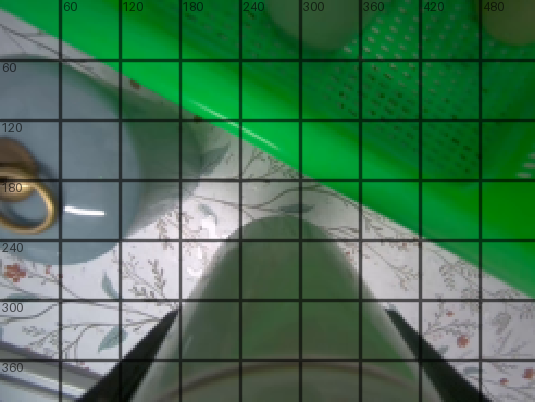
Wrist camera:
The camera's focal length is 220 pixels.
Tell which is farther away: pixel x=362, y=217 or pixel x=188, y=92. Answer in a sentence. That would be pixel x=362, y=217.
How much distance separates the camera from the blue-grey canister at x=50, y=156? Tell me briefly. Estimated at 8.9 cm.
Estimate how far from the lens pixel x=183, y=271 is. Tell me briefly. Somewhere near 20.1 cm.
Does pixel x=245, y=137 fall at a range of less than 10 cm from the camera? yes
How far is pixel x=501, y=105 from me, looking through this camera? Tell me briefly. 16.3 cm, roughly.
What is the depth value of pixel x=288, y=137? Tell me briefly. Roughly 7.7 cm.
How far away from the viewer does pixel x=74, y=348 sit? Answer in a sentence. The camera is 21.8 cm from pixel x=74, y=348.
